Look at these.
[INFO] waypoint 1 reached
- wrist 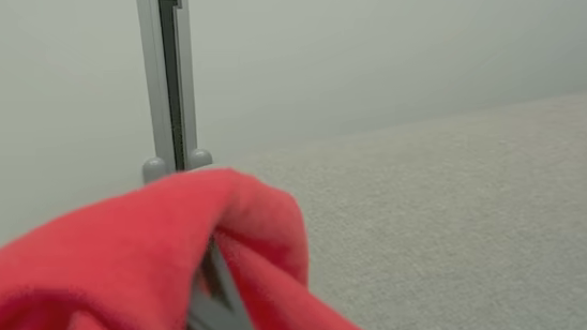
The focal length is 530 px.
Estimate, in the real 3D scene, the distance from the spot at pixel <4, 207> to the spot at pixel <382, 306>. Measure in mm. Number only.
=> 637
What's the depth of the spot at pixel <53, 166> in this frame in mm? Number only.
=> 744
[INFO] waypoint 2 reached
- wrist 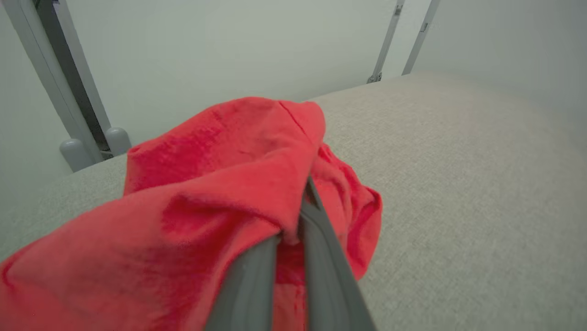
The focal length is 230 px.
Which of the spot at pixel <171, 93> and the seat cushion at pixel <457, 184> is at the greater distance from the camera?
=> spot at pixel <171, 93>
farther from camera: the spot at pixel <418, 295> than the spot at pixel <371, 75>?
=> no
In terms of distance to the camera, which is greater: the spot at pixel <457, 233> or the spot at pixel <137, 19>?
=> spot at pixel <137, 19>
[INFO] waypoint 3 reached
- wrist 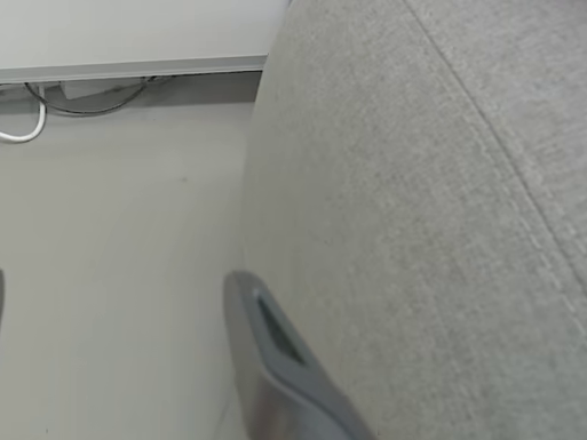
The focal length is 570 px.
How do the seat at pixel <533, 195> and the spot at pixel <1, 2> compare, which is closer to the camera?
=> seat at pixel <533, 195>
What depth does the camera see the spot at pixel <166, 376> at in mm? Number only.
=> 476
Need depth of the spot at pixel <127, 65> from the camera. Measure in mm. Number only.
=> 669
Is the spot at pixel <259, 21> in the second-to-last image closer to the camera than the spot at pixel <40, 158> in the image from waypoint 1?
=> yes
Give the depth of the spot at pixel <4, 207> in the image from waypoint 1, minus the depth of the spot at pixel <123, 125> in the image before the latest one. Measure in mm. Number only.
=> 293
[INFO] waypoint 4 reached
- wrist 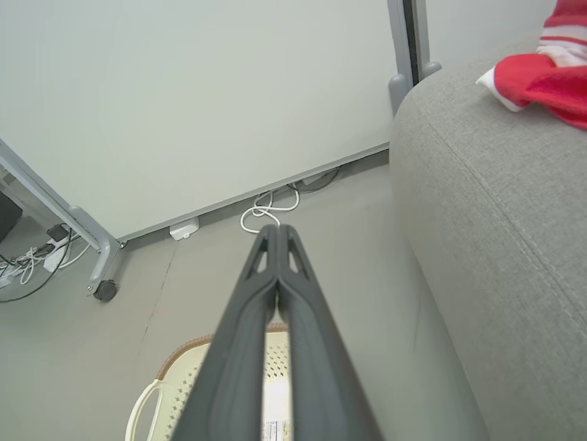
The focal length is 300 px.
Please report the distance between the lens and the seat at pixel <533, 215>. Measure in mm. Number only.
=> 208
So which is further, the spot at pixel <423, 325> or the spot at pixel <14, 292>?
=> spot at pixel <14, 292>
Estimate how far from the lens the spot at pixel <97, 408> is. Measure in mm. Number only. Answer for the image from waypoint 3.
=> 442
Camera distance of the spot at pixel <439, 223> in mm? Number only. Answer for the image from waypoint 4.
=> 304
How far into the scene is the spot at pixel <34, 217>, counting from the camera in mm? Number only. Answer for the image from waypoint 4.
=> 1663
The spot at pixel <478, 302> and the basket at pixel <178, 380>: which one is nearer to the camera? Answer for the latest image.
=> spot at pixel <478, 302>
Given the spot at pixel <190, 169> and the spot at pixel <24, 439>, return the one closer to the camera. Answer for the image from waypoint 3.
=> spot at pixel <24, 439>
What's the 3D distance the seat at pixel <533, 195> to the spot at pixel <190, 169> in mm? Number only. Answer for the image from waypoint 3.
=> 526
